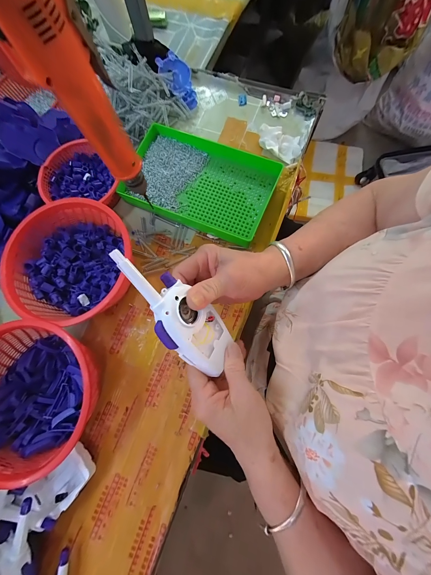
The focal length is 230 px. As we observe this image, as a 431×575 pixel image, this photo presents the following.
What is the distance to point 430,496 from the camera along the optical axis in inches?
5.20

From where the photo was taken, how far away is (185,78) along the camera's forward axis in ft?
1.450

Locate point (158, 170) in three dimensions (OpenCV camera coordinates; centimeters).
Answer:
(-9.9, -20.4, 39.8)

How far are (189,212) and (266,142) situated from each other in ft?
0.616

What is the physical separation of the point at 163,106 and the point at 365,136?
4.228ft

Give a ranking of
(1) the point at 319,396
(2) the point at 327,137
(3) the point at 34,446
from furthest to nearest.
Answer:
(2) the point at 327,137, (3) the point at 34,446, (1) the point at 319,396

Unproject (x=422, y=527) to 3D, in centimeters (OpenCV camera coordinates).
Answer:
(11.9, 13.8, 13.2)

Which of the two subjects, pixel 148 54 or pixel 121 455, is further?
pixel 148 54

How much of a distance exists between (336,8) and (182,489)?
1347 millimetres

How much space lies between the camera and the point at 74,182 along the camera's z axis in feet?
1.322

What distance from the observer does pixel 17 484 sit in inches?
10.07

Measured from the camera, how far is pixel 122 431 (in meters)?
0.329

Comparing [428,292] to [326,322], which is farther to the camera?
[326,322]

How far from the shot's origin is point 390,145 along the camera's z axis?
46.41 inches

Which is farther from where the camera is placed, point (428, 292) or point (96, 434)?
point (96, 434)

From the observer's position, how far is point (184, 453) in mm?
314

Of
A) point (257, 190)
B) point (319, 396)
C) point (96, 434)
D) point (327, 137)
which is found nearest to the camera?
point (319, 396)

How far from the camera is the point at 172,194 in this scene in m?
0.393

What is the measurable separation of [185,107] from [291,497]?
60.3 centimetres

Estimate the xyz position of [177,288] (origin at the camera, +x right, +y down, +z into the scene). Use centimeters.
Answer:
(-3.8, 0.1, 23.0)

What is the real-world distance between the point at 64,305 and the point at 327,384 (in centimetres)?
36.7

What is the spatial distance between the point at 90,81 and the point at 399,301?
0.919 ft

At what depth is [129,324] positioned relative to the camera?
36.5 centimetres
